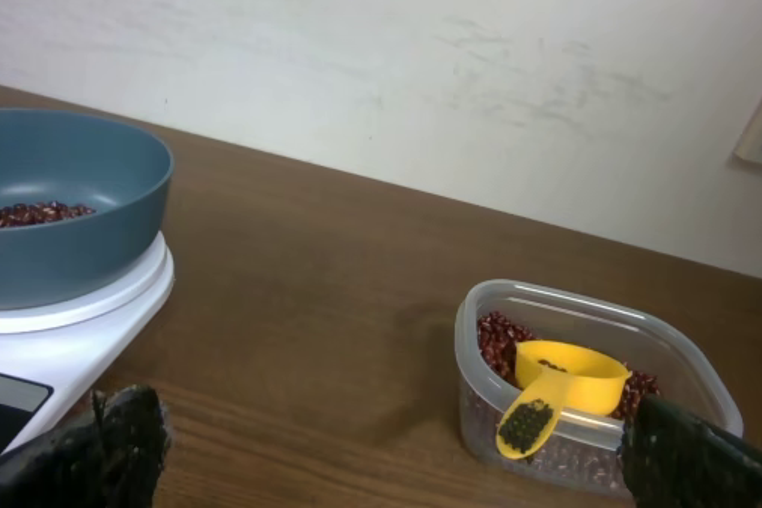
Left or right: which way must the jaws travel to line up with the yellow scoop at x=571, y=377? right
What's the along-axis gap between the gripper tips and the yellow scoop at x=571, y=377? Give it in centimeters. 14.1
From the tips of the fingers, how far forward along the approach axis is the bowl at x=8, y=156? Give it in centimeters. 25.8
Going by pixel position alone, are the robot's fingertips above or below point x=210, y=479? above
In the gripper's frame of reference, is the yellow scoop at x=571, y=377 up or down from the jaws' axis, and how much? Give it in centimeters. down by 11.2
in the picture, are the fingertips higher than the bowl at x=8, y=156 no
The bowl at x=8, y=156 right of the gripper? no
